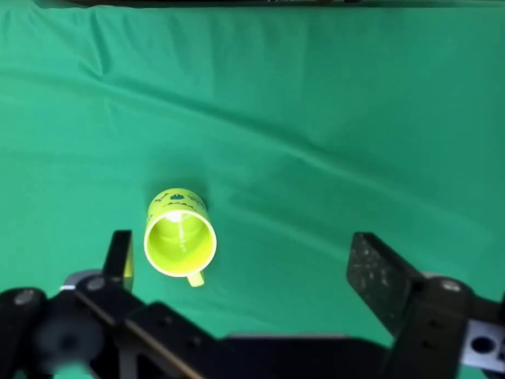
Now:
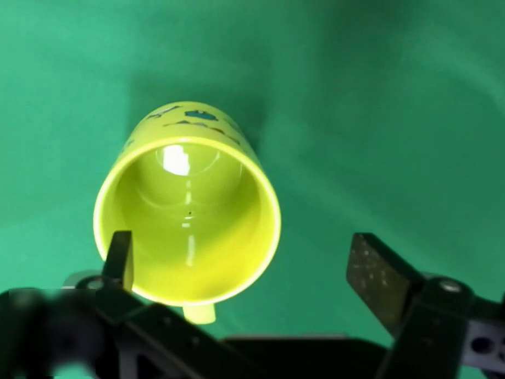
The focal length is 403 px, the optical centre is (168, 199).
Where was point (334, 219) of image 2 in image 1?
[253, 227]
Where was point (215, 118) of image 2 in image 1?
[183, 197]
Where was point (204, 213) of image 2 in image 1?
[190, 237]
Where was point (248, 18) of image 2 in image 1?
[188, 150]
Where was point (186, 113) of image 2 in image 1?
[171, 197]
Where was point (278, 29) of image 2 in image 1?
[202, 152]
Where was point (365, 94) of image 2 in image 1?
[248, 169]
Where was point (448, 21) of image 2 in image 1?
[272, 133]
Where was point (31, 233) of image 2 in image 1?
hidden
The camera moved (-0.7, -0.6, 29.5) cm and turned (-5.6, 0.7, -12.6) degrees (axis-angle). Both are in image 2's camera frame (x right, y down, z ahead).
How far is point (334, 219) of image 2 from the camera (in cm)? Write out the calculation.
Same point in image 1: (253, 227)
Lens distortion: small
With the camera's turn undone = (253, 227) rotated by (5.6, -0.7, 12.6) degrees = (244, 205)
Disparity in x = 244 - 334 = -90 px
Pixels from centre = 244 - 168 = 76 px
Depth = (focal length * move right - pixels from centre * move ahead) / disparity = (403 * (-0.7) - 76 * 29.5) / (-90) = (-282.1 - 2242) / (-90) = -2524.1 / (-90) = 28.0 cm
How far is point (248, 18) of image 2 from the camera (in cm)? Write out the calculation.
Same point in image 1: (188, 150)
Lens distortion: small
With the camera's turn undone = (188, 150) rotated by (5.6, -0.7, 12.6) degrees = (198, 115)
Disparity in y = 115 - 18 = 97 px
Pixels from centre = 115 - 199 = -84 px
Depth = (focal length * move down - pixels from centre * move ahead) / disparity = (403 * (-0.6) - (-84) * 29.5) / 97 = (-241.8 - (-2478)) / 97 = 2236.2 / 97 = 23.1 cm
